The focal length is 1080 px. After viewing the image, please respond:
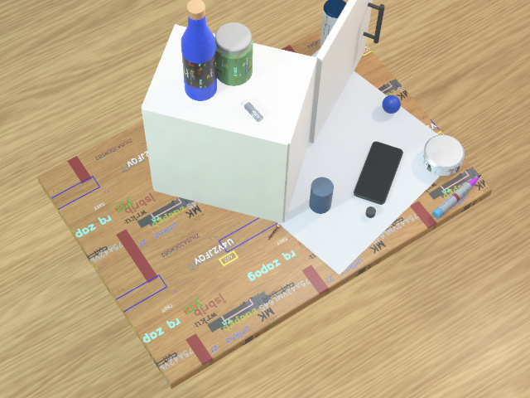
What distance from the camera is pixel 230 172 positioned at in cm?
207.3

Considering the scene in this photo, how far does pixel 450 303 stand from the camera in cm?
296.3

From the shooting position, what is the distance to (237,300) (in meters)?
2.108

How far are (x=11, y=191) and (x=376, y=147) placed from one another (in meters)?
1.279

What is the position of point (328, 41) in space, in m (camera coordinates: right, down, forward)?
(0.120, -0.299, 2.048)

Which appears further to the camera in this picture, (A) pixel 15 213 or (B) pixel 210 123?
(A) pixel 15 213

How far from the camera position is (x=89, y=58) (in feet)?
10.986

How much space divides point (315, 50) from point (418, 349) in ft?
3.047

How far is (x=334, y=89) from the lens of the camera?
2254mm

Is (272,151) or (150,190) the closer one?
(272,151)

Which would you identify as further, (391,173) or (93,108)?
(93,108)

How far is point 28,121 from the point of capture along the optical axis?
323.1cm

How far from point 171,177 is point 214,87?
0.873 ft

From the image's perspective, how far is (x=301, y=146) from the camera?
2.139m

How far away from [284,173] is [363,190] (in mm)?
264

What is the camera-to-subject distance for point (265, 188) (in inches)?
82.21

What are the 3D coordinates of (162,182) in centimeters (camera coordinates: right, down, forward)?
(-20.6, -3.3, 218.3)

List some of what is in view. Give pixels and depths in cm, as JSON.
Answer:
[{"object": "battery", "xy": [252, 110], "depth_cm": 195.1}, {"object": "cylinder", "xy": [320, 195], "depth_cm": 214.3}]
